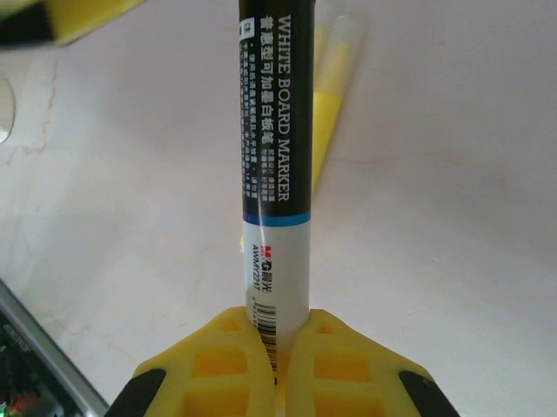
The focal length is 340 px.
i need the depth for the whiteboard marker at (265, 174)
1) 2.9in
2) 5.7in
1
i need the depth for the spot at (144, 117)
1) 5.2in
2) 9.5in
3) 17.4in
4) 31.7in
2
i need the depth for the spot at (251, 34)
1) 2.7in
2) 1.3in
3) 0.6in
1
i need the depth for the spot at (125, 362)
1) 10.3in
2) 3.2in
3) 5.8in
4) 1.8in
1
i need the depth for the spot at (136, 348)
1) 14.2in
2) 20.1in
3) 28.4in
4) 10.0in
4
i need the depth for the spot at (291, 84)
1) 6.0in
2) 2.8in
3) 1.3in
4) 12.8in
2
